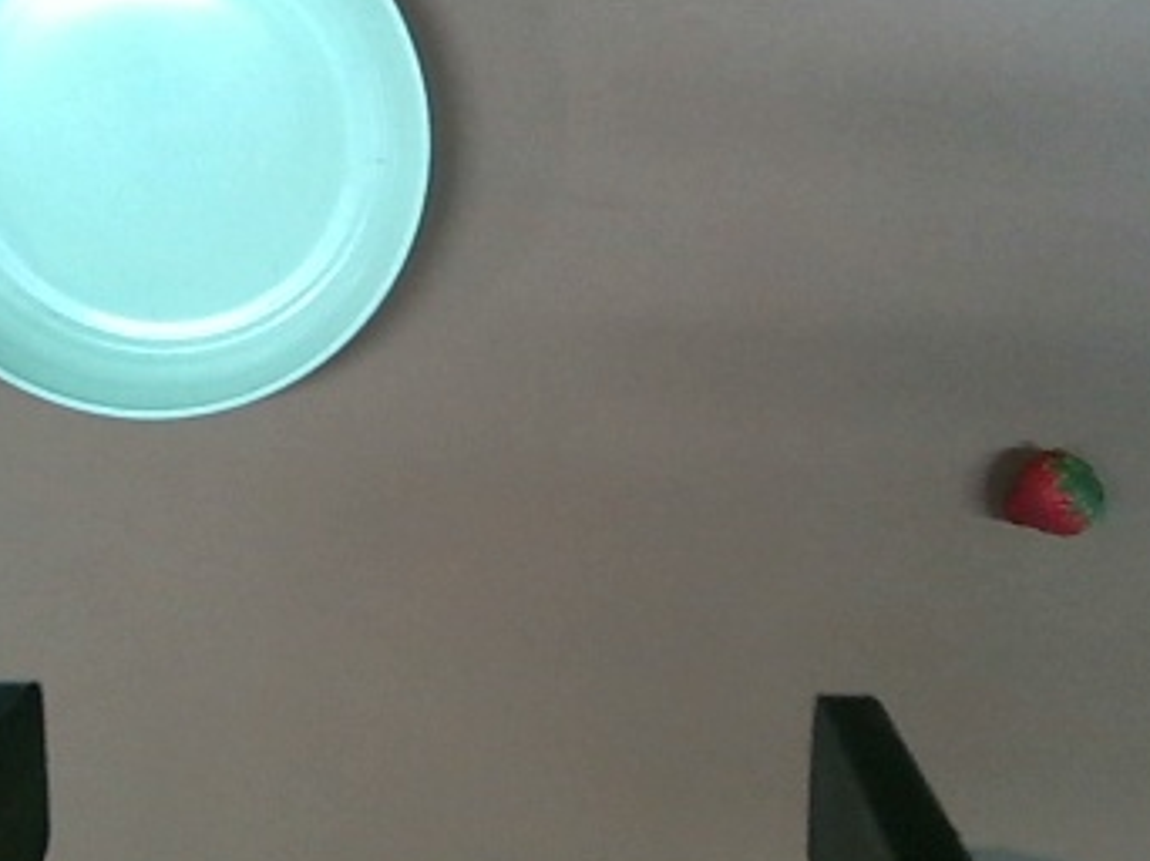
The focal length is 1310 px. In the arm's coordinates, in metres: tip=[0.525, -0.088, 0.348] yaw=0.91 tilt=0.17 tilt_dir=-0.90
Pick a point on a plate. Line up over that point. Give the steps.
Plate: pixel (139, 142)
Going straight down, the gripper lands at: (522, 200)
Offset right in the image ≈ -0.145 m
Offset up in the image ≈ 0.027 m
Image right, in the arm's axes = (cos(yaw), sin(yaw)) = (cos(0.91), sin(0.91)) = (0.614, 0.790)
Image up, in the arm's axes = (-sin(yaw), cos(yaw)) = (-0.790, 0.614)
Move = offset right × image right + offset up × image up = -0.145 × (0.614, 0.790) + 0.027 × (-0.790, 0.614) = (-0.110, -0.098) m
Target = tip + move = (0.525, -0.088) + (-0.110, -0.098) = (0.415, -0.186) m
Distance to move = √((-0.110)² + (-0.098)²) = 0.147 m
Lined up before moving (within 0.02 m)? 0.147 ≥ 0.02, so no
